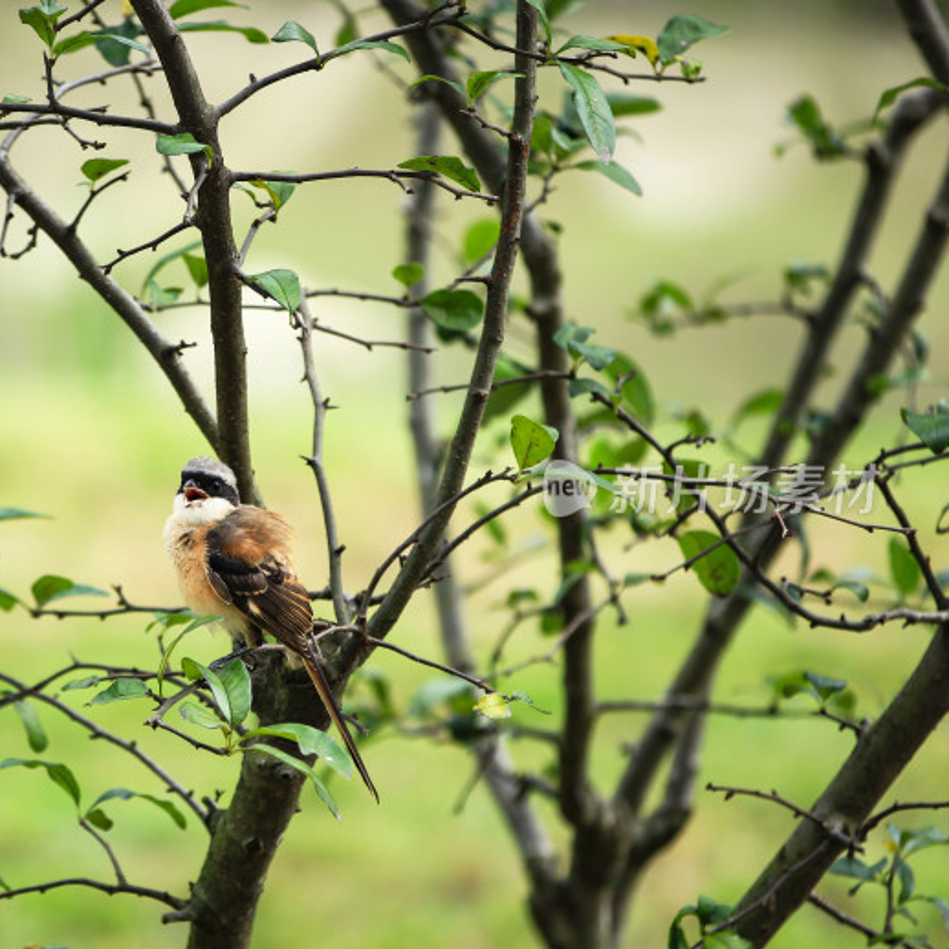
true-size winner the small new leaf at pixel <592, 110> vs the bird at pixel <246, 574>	the bird
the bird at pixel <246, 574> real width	0.075 metres
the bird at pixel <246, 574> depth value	1.210 metres
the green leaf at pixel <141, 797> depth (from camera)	1.171 metres
